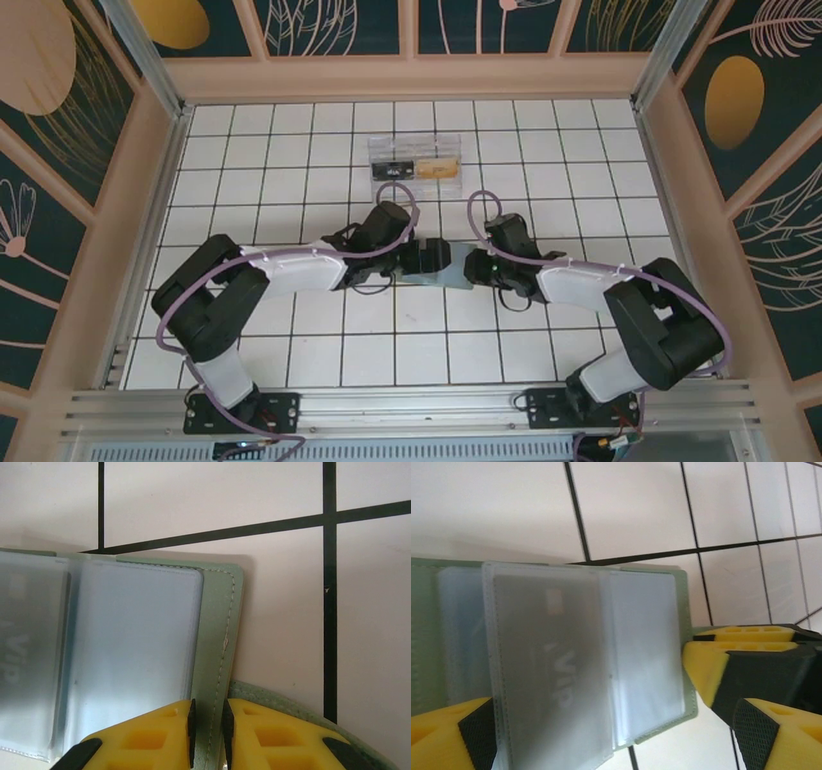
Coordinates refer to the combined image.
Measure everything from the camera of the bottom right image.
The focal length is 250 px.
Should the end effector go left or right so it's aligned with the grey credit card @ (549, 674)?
Left.
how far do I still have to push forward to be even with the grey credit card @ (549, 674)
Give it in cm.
Approx. 2.1 cm.
